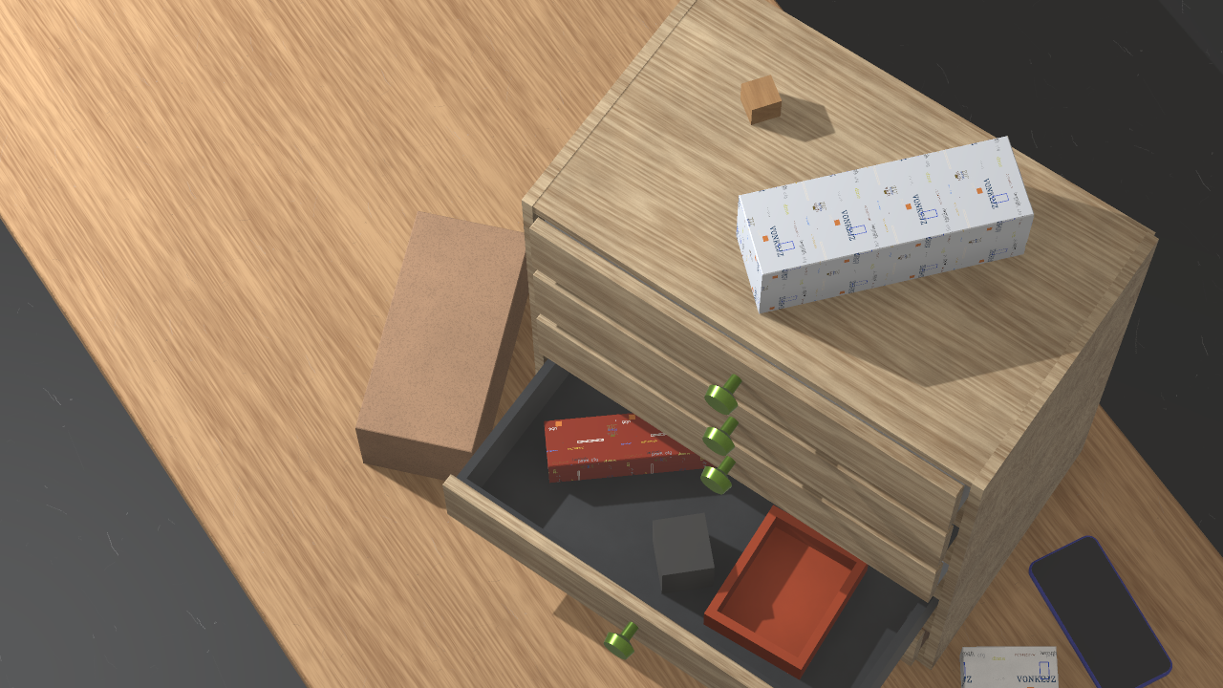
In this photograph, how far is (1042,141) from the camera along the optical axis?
3.821 meters

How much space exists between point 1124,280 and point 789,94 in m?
0.306

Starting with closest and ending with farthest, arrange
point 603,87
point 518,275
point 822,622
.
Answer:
point 822,622 → point 518,275 → point 603,87

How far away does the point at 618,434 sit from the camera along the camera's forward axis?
8.448ft

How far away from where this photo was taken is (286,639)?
8.681ft

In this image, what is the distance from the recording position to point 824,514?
8.017 feet

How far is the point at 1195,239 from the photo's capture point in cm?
376.2

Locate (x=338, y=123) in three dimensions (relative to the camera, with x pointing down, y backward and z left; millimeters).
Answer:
(-214, -2860, 265)

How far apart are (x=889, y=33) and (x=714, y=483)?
1.548 m

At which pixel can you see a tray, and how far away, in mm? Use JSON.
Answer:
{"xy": [784, 592], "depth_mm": 2552}

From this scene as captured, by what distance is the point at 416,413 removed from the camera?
103.98 inches

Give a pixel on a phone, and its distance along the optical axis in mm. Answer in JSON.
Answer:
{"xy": [1100, 616], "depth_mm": 2639}

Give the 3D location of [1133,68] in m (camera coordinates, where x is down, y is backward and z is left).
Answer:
(-0.362, -3.864, -0.685)

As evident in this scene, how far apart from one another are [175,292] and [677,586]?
589 mm

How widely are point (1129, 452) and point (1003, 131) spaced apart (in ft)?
3.864

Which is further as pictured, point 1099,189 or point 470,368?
point 1099,189

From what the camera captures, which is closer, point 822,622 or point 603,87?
point 822,622

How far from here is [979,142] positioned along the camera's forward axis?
2268 mm

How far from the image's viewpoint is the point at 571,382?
2.638 m
